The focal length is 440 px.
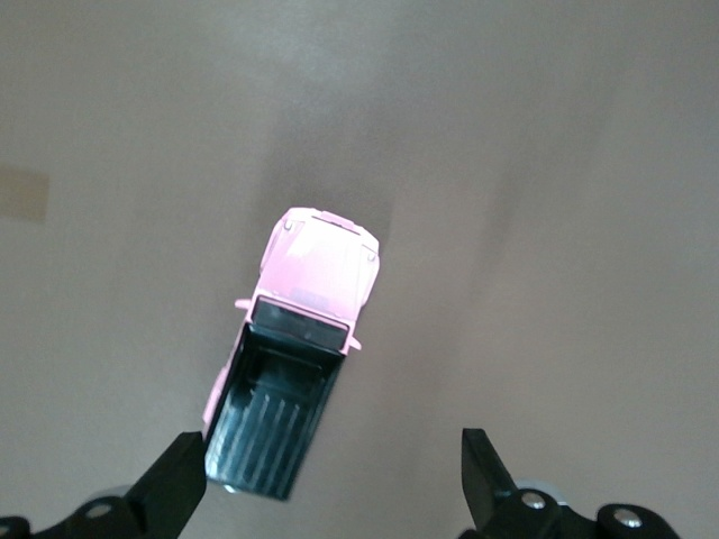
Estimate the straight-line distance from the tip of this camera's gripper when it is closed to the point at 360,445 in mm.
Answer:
81

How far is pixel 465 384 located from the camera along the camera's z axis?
9.41 inches

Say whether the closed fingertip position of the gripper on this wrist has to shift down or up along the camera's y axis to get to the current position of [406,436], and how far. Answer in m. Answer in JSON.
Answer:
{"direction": "down", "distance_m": 0.027}

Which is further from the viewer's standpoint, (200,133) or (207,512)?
(207,512)

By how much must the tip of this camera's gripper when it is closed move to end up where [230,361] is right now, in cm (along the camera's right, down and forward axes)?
(-4.7, -2.4, 2.6)

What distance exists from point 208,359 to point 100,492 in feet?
0.305

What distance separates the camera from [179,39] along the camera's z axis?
19.7 cm

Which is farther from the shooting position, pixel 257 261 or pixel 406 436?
pixel 406 436

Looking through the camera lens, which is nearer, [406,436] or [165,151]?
[165,151]

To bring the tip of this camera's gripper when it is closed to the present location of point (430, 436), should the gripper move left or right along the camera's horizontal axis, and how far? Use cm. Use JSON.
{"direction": "right", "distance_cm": 4.8}

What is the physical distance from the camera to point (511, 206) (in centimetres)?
22.5

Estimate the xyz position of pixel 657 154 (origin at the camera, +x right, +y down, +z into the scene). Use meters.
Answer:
(0.156, -0.063, 0.228)

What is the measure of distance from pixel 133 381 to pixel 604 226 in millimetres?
260

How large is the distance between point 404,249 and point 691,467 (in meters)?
0.223

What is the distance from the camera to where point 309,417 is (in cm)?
18.5

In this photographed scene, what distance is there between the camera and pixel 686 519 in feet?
0.878

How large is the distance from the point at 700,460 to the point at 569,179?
0.632 feet

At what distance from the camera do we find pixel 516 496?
0.106 m

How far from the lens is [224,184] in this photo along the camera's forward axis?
0.210 meters

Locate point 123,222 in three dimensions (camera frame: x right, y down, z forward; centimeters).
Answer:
(-11.5, -2.5, 20.8)

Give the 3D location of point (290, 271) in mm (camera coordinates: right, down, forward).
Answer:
(-32, -1, 191)

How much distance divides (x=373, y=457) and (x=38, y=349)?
0.180 metres

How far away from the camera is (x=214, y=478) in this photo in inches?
7.20

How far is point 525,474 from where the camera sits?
25.2 centimetres

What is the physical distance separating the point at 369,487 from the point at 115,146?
21.9 centimetres
